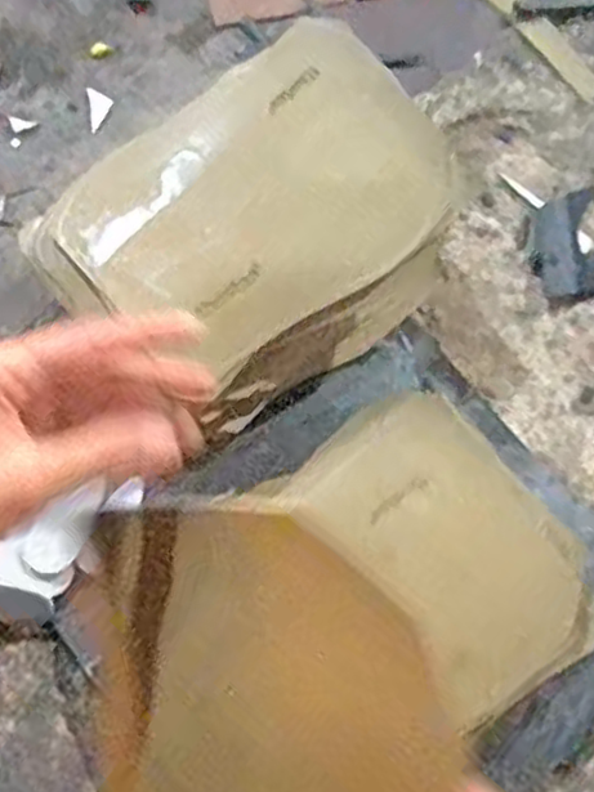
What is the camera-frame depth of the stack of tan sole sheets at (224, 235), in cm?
60.2
